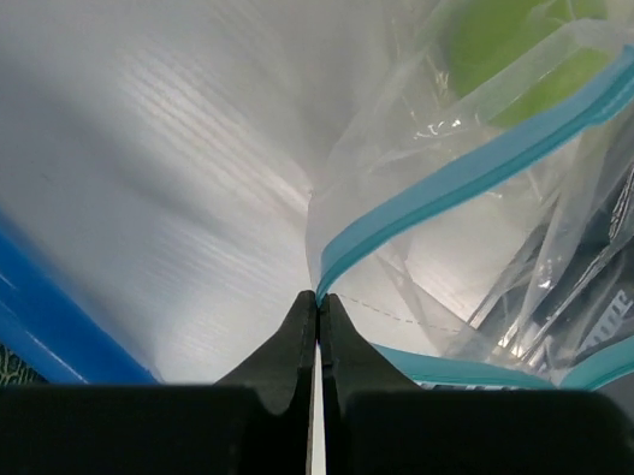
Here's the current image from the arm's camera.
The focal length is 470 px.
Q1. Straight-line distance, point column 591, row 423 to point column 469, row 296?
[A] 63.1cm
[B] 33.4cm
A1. [B] 33.4cm

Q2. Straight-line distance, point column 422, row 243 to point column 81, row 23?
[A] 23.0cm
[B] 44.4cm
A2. [A] 23.0cm

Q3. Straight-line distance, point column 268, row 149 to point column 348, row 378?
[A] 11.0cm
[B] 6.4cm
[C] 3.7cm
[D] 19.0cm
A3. [D] 19.0cm

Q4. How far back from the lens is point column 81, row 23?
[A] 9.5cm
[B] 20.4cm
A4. [B] 20.4cm

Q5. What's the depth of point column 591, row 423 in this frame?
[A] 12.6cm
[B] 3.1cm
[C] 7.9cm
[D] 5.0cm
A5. [B] 3.1cm

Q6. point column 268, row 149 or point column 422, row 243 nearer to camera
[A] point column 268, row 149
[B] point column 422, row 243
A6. [A] point column 268, row 149

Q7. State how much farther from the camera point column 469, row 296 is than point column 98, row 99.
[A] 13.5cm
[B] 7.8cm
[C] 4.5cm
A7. [A] 13.5cm

